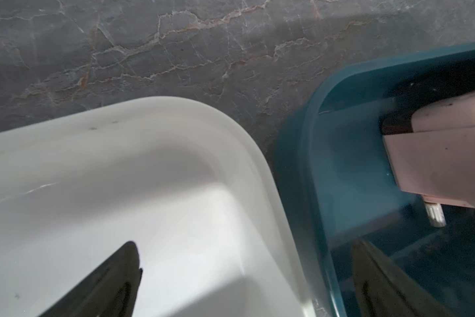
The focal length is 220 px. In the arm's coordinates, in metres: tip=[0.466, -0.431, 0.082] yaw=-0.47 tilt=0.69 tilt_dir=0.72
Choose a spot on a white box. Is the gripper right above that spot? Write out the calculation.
White box: pixel (95, 118)
Going straight down, the gripper lands at: (216, 223)
Offset right in the image ≈ -0.061 m
Offset up in the image ≈ 0.053 m
Image right, in the arm's axes = (cos(yaw), sin(yaw)) = (cos(-0.47), sin(-0.47)) = (0.892, -0.453)
Image up, in the arm's axes = (-sin(yaw), cos(yaw)) = (0.453, 0.892)
Move = offset right × image right + offset up × image up = -0.061 × (0.892, -0.453) + 0.053 × (0.453, 0.892) = (-0.030, 0.075) m
New position = tip + move = (0.466, -0.431) + (-0.030, 0.075) = (0.436, -0.356) m
Length of the move = √((-0.030)² + 0.075²) = 0.081 m
Lined up (within 0.02 m)? 0.081 ≥ 0.02, so no
